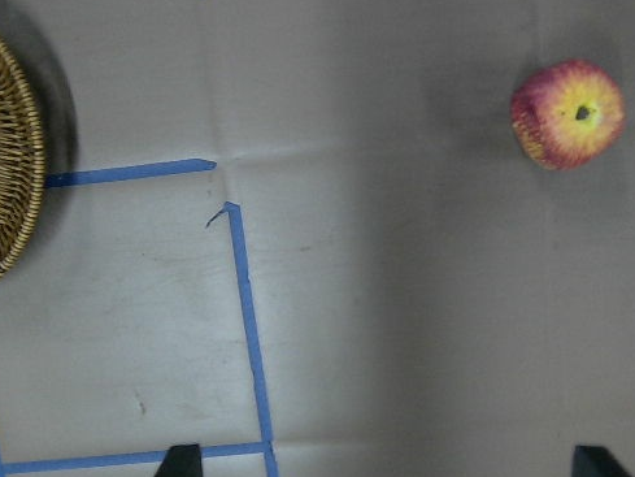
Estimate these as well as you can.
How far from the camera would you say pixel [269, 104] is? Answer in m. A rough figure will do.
That's 0.45 m.
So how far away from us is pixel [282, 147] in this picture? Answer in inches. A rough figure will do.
18 in.
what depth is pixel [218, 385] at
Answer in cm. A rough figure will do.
Approximately 49 cm.
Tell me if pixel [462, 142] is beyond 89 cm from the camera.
nope
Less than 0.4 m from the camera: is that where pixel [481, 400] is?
nope
